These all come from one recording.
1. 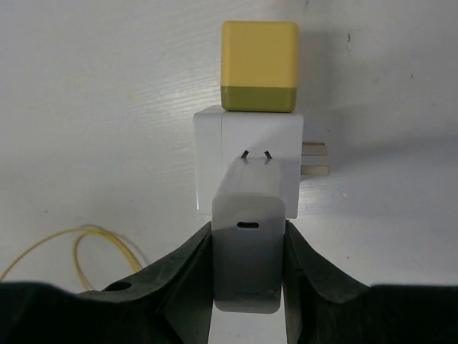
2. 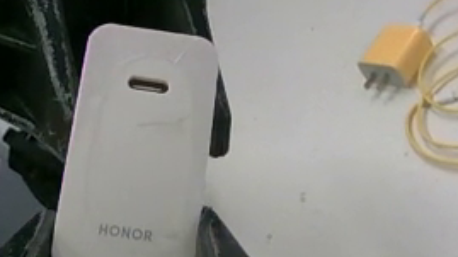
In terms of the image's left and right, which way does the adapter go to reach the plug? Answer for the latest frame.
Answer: right
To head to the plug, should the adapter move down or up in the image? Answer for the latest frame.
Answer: up
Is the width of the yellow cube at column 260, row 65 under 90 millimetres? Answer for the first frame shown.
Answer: yes
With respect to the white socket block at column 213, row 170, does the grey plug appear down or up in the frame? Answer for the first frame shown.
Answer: down
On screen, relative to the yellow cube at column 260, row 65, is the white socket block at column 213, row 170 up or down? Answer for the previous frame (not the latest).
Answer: down
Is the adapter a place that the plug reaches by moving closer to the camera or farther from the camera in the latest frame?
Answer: closer
